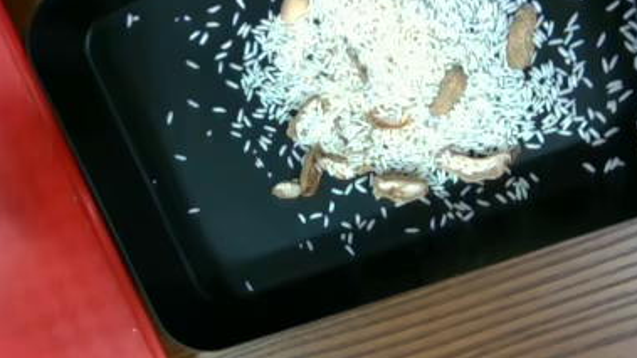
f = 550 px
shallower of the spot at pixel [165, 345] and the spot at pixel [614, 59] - The spot at pixel [614, 59]
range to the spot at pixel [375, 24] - 26.3 cm
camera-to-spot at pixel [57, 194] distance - 29.4 cm
